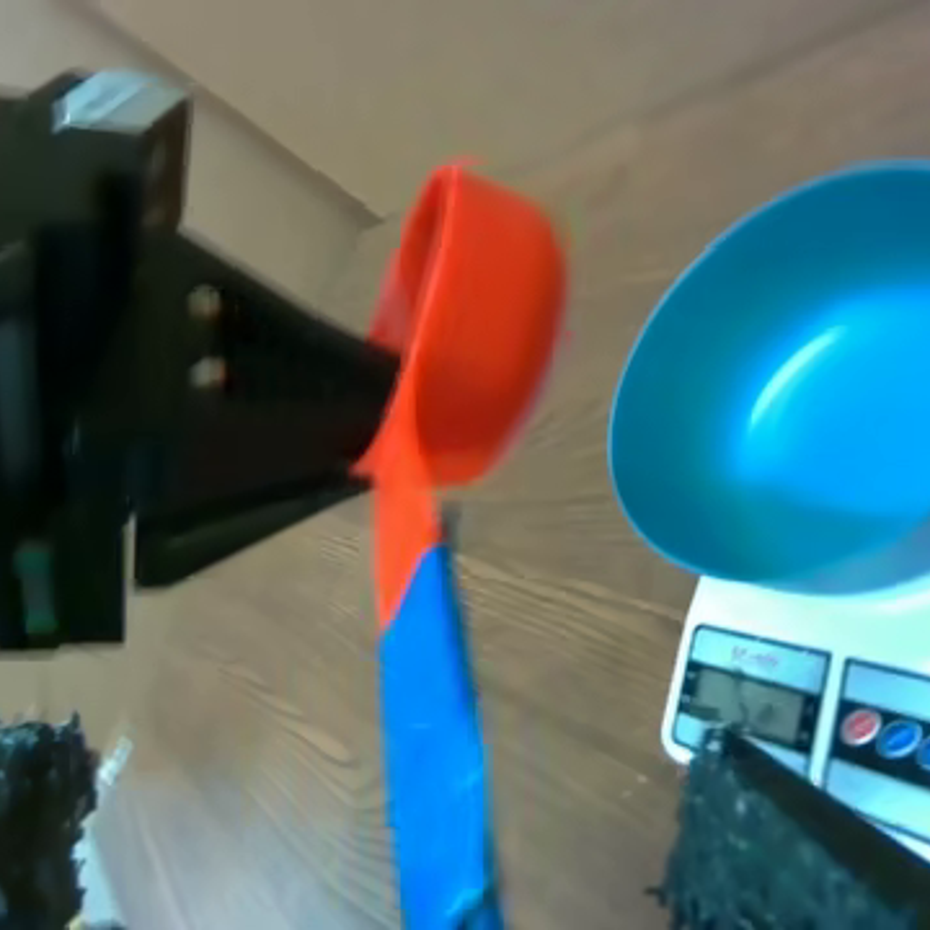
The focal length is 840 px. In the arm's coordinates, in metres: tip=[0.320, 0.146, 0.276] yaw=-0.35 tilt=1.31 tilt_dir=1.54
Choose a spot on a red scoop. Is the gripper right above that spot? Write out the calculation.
Red scoop: pixel (466, 285)
Going straight down, the gripper lands at: (412, 776)
Offset right in the image ≈ 0.014 m
Offset up in the image ≈ 0.079 m
Image right, in the arm's axes = (cos(yaw), sin(yaw)) = (cos(-0.35), sin(-0.35)) = (0.939, -0.343)
Image up, in the arm's axes = (-sin(yaw), cos(yaw)) = (0.343, 0.939)
Move = offset right * image right + offset up * image up = 0.014 * (0.939, -0.343) + 0.079 * (0.343, 0.939) = (0.040, 0.069) m
New position = tip + move = (0.320, 0.146) + (0.040, 0.069) = (0.360, 0.215) m
Length of the move = sqrt(0.040^2 + 0.069^2) = 0.080 m
Lined up (within 0.02 m)? 0.080 >= 0.02, so no
